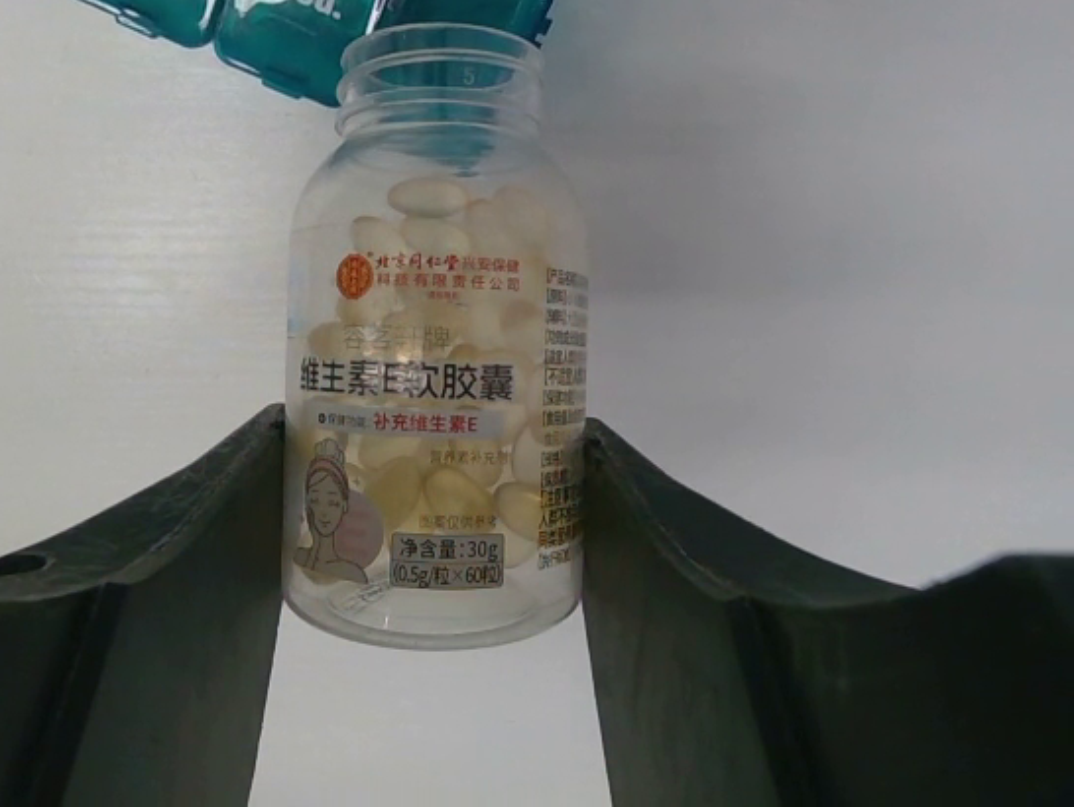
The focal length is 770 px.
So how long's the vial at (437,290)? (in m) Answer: 0.091 meters.
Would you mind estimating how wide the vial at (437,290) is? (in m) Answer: 0.047 meters.
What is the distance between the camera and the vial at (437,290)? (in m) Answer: 0.108 meters.
